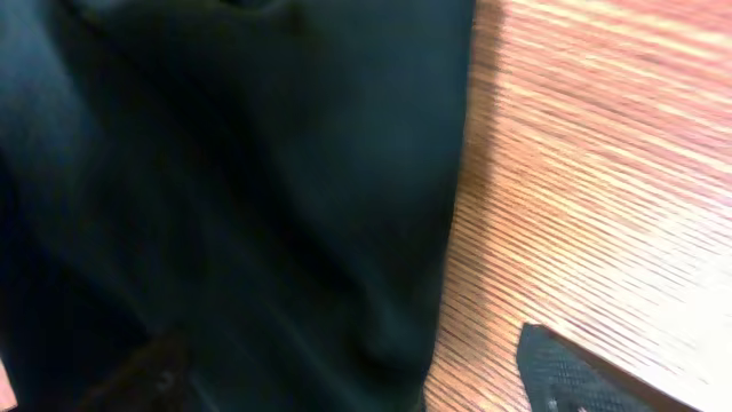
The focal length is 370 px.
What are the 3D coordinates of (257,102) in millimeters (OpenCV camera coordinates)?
(-42, -42, 150)

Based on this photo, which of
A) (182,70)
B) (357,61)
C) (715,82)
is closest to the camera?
(715,82)

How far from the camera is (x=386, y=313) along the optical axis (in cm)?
14.0

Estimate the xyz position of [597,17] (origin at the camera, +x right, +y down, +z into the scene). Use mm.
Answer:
(71, -56, 110)

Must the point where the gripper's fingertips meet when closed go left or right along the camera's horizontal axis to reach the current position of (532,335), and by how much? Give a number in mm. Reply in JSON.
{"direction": "right", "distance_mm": 41}

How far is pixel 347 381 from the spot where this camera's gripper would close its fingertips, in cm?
6.4

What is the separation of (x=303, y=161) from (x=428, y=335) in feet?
0.268

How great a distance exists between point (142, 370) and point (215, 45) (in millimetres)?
128

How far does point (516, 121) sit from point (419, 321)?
0.258 ft

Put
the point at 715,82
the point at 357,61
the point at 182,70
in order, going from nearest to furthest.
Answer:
the point at 715,82 → the point at 357,61 → the point at 182,70

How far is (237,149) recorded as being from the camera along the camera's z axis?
15.5 cm

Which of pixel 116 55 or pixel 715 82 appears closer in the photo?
pixel 715 82

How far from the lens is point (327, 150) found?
143 mm

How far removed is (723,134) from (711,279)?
0.041 meters

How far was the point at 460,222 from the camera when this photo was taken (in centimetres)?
13.2

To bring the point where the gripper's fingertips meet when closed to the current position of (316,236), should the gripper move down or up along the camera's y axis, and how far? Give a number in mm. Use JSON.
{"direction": "up", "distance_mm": 22}

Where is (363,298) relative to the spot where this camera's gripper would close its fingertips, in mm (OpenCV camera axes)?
(1, 1, 48)

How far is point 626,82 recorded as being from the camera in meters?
0.109

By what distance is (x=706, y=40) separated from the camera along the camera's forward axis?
0.333ft

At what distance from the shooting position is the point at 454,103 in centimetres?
12.8

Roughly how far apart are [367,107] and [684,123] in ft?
0.316

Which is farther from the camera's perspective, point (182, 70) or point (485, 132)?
point (182, 70)

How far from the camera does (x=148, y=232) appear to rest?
17.1 centimetres

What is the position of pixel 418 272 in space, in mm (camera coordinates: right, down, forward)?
(21, 25, 138)

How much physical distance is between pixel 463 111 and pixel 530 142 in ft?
0.079

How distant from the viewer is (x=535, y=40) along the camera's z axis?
117mm

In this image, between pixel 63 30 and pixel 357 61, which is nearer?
pixel 357 61
